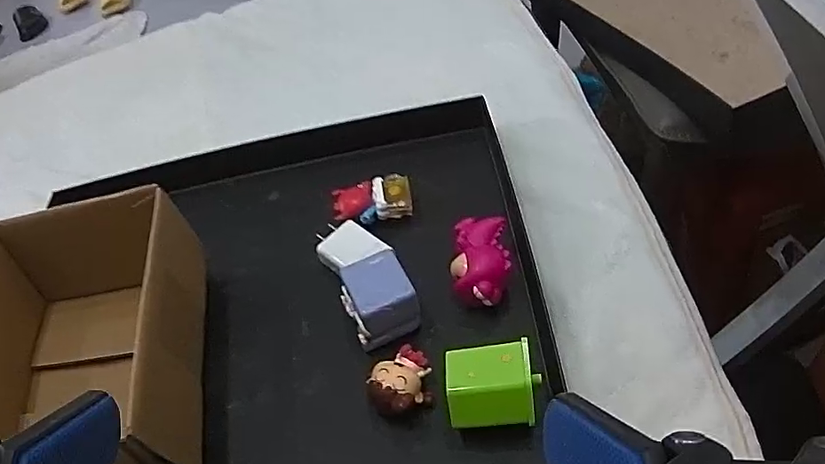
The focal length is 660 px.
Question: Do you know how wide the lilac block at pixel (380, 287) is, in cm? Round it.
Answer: 4 centimeters

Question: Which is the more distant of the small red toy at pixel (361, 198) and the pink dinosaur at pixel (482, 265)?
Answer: The small red toy is the farther one.

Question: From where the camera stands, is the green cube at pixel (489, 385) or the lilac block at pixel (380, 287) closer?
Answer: the green cube

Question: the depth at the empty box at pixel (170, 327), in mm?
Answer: It's 403 millimeters away.

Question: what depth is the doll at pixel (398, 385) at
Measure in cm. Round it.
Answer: Estimated at 39 centimeters.

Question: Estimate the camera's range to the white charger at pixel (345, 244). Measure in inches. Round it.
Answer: About 19 inches from the camera.

